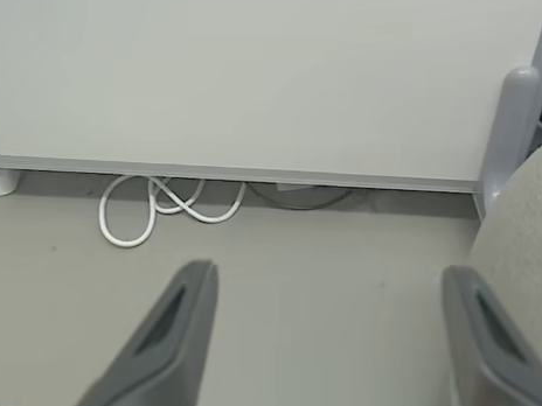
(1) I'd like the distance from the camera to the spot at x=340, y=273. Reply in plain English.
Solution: In camera coordinates, the spot at x=340, y=273 has a depth of 28.5 inches.
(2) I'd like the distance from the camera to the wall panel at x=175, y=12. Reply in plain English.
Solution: In camera coordinates, the wall panel at x=175, y=12 has a depth of 25.5 inches.
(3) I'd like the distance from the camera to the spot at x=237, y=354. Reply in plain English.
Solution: In camera coordinates, the spot at x=237, y=354 has a depth of 24.9 inches.
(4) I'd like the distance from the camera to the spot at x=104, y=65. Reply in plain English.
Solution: In camera coordinates, the spot at x=104, y=65 has a depth of 27.6 inches.
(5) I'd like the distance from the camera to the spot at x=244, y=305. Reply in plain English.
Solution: In camera coordinates, the spot at x=244, y=305 has a depth of 27.1 inches.
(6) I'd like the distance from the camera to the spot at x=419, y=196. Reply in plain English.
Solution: In camera coordinates, the spot at x=419, y=196 has a depth of 33.1 inches.
